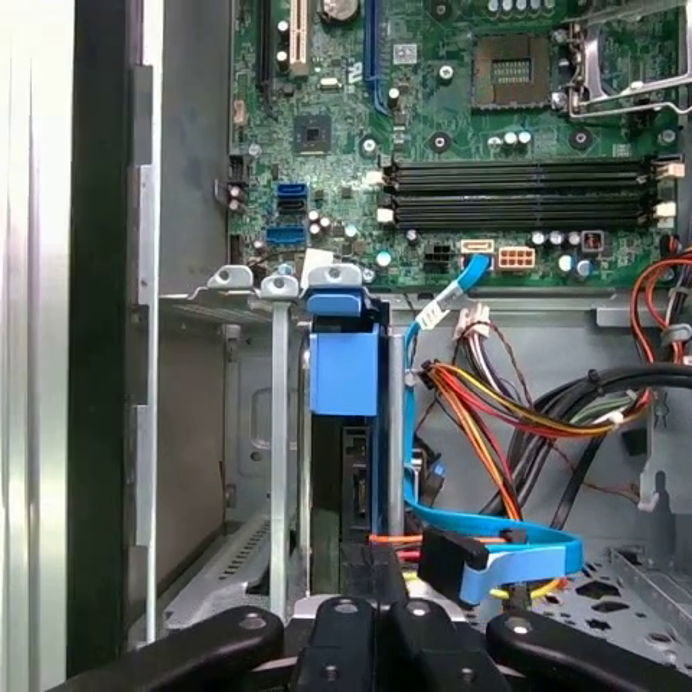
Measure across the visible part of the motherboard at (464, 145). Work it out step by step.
Real span ≈ 24.7 cm
Edge pixels: (231, 145), (679, 145)
Span in the image = 679 - 231 = 448 px
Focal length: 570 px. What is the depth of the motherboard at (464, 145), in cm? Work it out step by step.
Depth = focal length · real span / span in the image = 570 · 24.7 / 448 = 31.4 cm
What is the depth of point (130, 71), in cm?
17.9
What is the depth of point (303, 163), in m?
0.330
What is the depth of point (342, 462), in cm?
18.8
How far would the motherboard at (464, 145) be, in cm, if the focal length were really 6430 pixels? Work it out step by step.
Depth = focal length · real span / span in the image = 6430 · 24.7 / 448 = 354.5 cm
